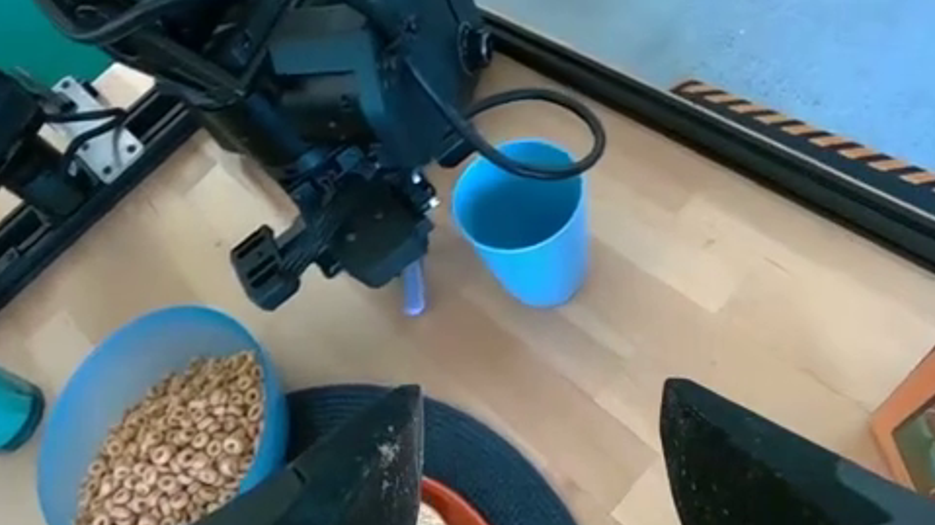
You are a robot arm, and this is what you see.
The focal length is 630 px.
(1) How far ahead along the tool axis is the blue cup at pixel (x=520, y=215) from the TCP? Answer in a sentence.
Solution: The gripper's remaining advance to be level with the blue cup at pixel (x=520, y=215) is 0.324 m.
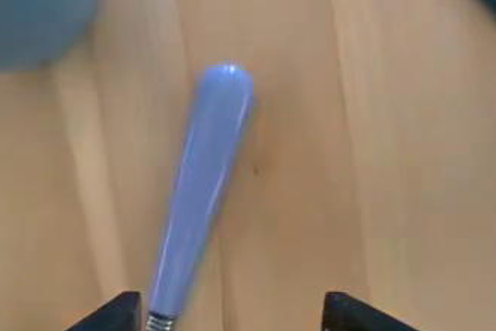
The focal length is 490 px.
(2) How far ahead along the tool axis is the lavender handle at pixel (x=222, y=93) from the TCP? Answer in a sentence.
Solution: The gripper's remaining advance to be level with the lavender handle at pixel (x=222, y=93) is 0.068 m.
